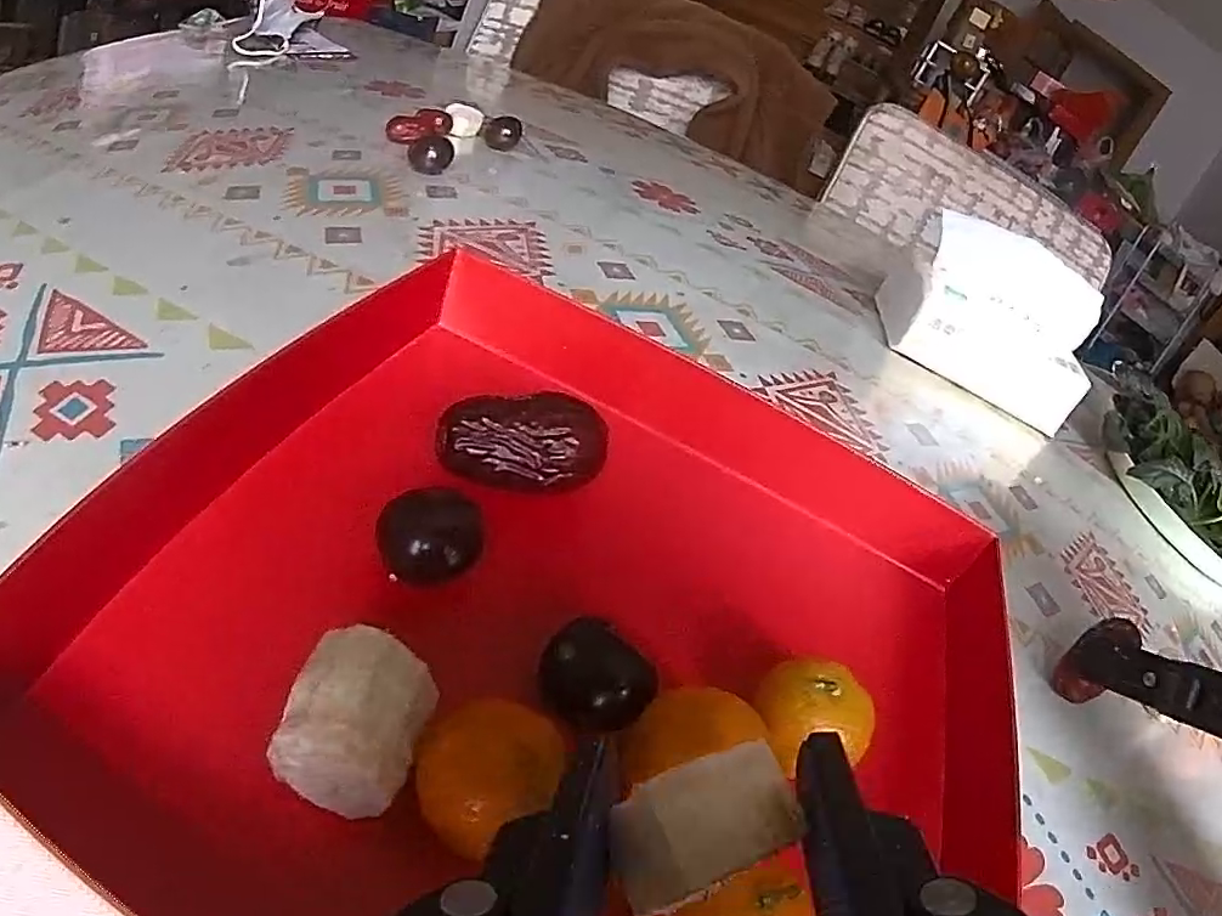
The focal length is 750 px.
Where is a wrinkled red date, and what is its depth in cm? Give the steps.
Pixel: (539, 440)
Opposite edges: (436, 441), (606, 441)
Apparent span = 606 - 436 = 170 px
Actual span ≈ 5.1 cm
Distance from the camera = focal length * actual span / apparent span = 750 * 5.1 / 170 = 22.5 cm
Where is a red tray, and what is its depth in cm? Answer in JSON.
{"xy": [114, 687], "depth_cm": 12.7}
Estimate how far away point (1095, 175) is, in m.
2.371
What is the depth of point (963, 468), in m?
0.386
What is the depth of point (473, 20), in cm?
202.5
